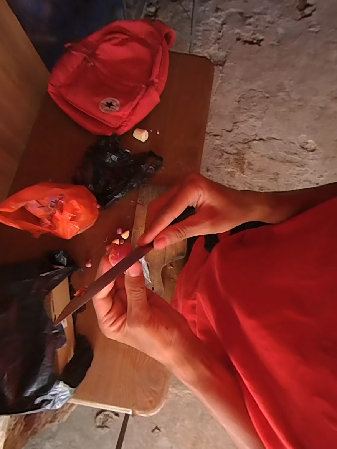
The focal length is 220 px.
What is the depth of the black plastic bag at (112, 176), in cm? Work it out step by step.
Edge pixels: (150, 151), (100, 207)
Real span ≈ 24.2 cm
Apparent span = √((150 − 100)² + (207 − 151)²) = 75 px
Distance = focal length × real span / apparent span = 220 × 24.2 / 75 = 71.0 cm
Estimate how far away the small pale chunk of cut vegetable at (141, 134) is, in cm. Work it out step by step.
Edge pixels: (133, 130), (148, 138)
Real span ≈ 5.6 cm
Apparent span = √((148 − 133)² + (138 − 130)²) = 17 px
Distance = focal length × real span / apparent span = 220 × 5.6 / 17 = 72.5 cm
